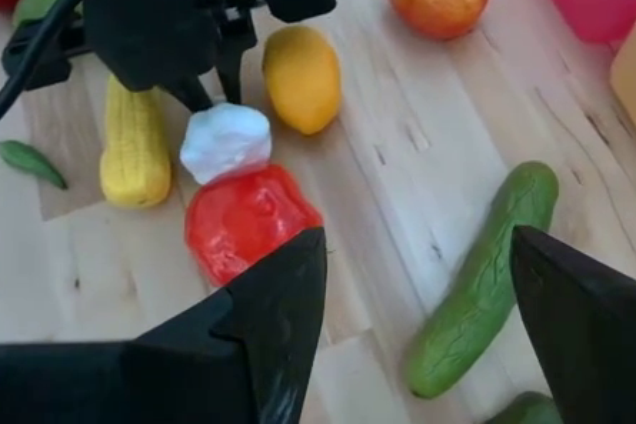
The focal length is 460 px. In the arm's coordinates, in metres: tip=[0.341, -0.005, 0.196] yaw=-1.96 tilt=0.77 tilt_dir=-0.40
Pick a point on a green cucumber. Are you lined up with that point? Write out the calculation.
Green cucumber: pixel (470, 316)
Going straight down, the gripper lands at: (390, 326)
Error right in the image: about 0.043 m
Error up in the image: about 0.003 m
Image right, in the arm's axes = (cos(yaw), sin(yaw)) = (cos(-1.96), sin(-1.96)) = (-0.379, -0.925)
Image up, in the arm's axes = (-sin(yaw), cos(yaw)) = (0.925, -0.379)
Move = error right * image right + error up * image up = 0.043 * (-0.379, -0.925) + 0.003 * (0.925, -0.379) = (-0.014, -0.041) m
New position = tip + move = (0.341, -0.005) + (-0.014, -0.041) = (0.327, -0.046) m
Length of the move = sqrt((-0.014)^2 + (-0.041)^2) = 0.043 m
Lined up (within 0.02 m)? 0.043 >= 0.02, so no
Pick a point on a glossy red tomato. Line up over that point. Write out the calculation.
Glossy red tomato: pixel (250, 212)
Going straight down, the gripper lands at: (390, 326)
Error right in the image: about -0.078 m
Error up in the image: about 0.053 m
Image right, in the arm's axes = (cos(yaw), sin(yaw)) = (cos(-1.96), sin(-1.96)) = (-0.379, -0.925)
Image up, in the arm's axes = (-sin(yaw), cos(yaw)) = (0.925, -0.379)
Move = error right * image right + error up * image up = -0.078 * (-0.379, -0.925) + 0.053 * (0.925, -0.379) = (0.079, 0.052) m
New position = tip + move = (0.341, -0.005) + (0.079, 0.052) = (0.420, 0.047) m
Length of the move = sqrt(0.079^2 + 0.052^2) = 0.095 m
Lined up before moving (within 0.02 m)? 0.095 >= 0.02, so no
